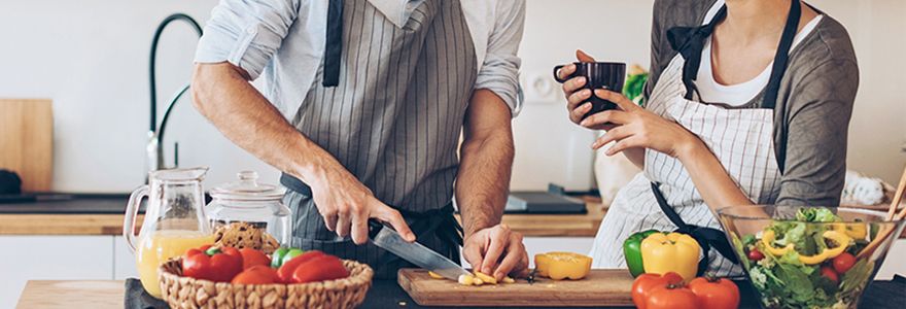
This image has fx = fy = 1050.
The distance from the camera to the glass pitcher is 164 cm.
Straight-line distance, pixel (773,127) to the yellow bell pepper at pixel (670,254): 39 cm.
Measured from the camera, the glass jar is 173 cm away.
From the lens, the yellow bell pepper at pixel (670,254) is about 184 cm away.
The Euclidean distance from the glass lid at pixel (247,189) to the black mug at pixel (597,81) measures 65 cm.
